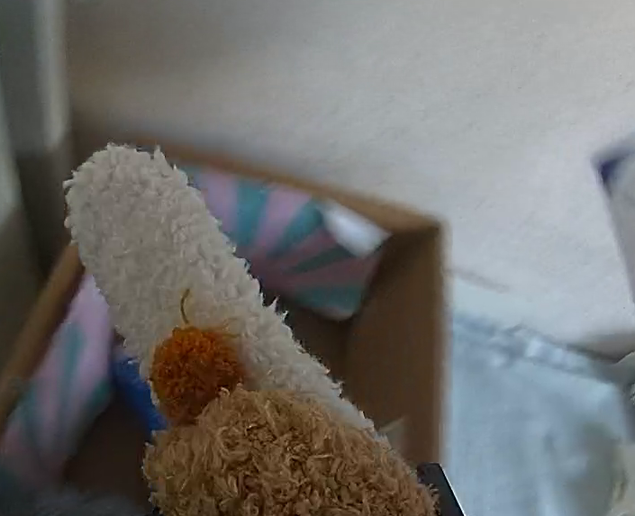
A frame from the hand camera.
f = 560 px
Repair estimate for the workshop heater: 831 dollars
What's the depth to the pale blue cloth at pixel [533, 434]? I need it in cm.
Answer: 35.7
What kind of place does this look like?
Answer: Indoors, near a pale wall
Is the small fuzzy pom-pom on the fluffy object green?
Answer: No, it's orange.
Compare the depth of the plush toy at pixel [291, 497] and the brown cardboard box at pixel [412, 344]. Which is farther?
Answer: brown cardboard box
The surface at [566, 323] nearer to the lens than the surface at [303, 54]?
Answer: no
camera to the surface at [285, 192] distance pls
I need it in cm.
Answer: 31.4
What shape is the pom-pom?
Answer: Round, like a ball
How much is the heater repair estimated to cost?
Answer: The heater repair is estimated to cost 831 dollars.
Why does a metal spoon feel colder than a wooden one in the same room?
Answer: Metal conducts heat away from your hand faster than wood does.
